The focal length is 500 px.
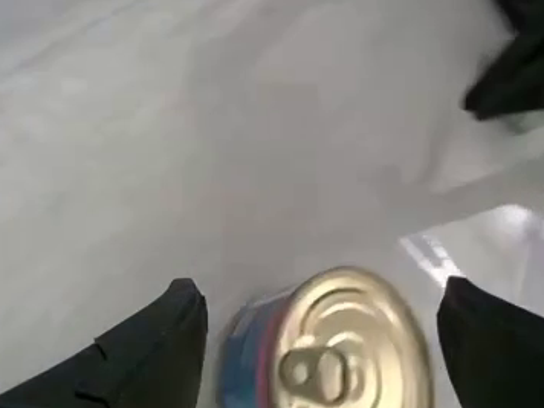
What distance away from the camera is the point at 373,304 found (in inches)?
8.19

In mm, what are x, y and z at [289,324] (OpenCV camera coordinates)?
(6, 44, 180)

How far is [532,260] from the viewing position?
401 mm

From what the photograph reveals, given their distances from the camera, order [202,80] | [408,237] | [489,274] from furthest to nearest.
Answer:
[489,274] → [408,237] → [202,80]

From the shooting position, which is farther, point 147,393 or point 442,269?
point 442,269

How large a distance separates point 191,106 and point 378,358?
13.9 centimetres

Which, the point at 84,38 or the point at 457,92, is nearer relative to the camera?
the point at 84,38

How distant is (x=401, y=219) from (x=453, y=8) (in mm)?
234

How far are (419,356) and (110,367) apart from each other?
0.177 meters

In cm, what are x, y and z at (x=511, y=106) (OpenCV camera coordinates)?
(11.0, -4.5, 22.7)

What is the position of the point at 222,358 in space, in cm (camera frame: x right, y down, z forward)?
(-2.1, 6.4, 20.4)

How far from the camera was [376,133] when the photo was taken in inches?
12.39

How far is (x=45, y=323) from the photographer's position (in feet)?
0.549

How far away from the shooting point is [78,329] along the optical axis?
173mm

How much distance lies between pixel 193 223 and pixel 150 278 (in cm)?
3.2

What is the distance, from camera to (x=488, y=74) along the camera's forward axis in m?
0.226

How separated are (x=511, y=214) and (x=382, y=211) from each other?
164mm

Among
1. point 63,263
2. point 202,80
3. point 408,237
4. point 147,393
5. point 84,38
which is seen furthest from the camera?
point 408,237

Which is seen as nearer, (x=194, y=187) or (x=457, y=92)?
(x=194, y=187)

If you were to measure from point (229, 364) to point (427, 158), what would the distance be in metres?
0.217

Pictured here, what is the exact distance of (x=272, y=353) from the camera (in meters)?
0.173

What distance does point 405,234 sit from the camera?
305mm

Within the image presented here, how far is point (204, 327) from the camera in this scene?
102mm
